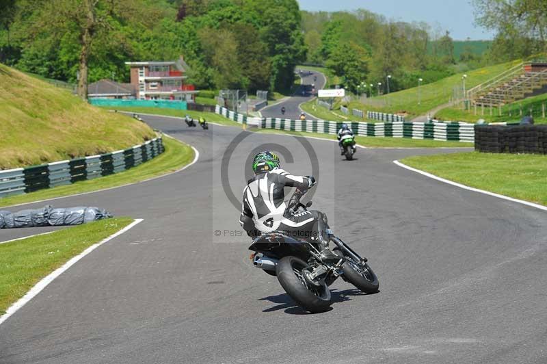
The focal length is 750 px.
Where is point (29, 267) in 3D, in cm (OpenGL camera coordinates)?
(-382, -134, -1169)

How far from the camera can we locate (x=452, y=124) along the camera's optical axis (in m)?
44.8

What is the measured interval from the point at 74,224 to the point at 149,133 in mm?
35050

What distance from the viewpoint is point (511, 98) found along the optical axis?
6762cm

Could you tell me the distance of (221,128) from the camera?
71.8m

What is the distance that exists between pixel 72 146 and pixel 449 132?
862 inches

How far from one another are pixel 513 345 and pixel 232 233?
903cm

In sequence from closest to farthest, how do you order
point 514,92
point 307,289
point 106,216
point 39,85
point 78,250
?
point 307,289 → point 78,250 → point 106,216 → point 39,85 → point 514,92

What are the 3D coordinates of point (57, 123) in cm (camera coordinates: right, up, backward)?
(-1312, 354, -4538)

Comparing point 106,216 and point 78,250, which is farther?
point 106,216

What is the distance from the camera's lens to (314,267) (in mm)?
8234

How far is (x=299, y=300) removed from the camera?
7711 millimetres

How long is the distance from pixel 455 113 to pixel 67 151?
155ft

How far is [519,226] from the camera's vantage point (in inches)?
516

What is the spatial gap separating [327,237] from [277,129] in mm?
59220

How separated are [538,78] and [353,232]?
5731cm

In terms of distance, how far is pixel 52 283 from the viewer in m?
10.4

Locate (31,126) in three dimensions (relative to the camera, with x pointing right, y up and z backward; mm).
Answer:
(-13505, 3075, -41812)

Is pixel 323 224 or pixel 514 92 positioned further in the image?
pixel 514 92

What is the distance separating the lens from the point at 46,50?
6669 cm

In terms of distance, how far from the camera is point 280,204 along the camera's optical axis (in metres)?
8.57

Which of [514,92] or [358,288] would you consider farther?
[514,92]

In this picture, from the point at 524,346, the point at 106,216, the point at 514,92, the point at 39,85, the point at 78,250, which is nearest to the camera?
the point at 524,346
